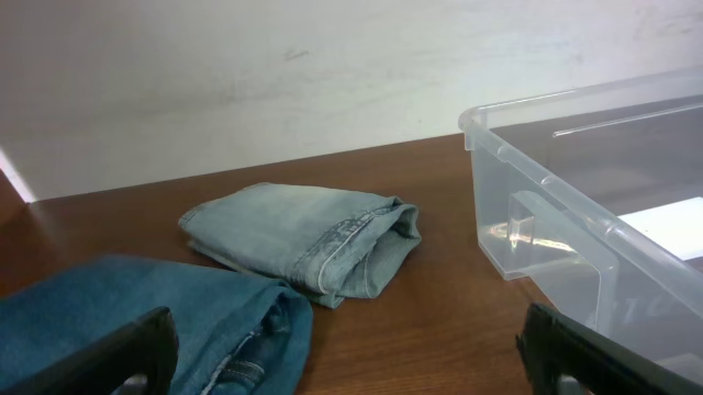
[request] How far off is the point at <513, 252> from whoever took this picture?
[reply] around 308 millimeters
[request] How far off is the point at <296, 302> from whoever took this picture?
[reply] around 286 millimeters
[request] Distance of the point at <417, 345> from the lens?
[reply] around 282 millimeters
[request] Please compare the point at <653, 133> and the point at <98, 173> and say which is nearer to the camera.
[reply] the point at <653, 133>
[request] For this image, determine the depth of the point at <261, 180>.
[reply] around 575 millimeters
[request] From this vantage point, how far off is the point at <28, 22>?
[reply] around 493 millimeters
